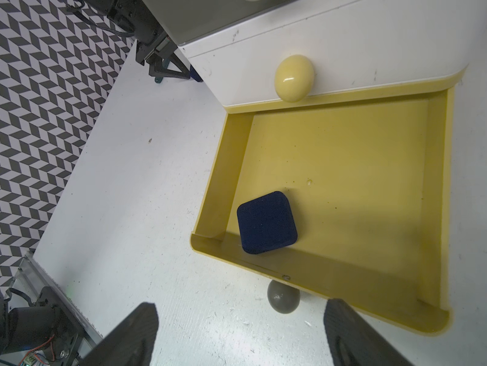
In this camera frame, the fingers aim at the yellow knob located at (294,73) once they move up.
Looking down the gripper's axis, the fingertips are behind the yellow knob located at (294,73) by 4 inches.
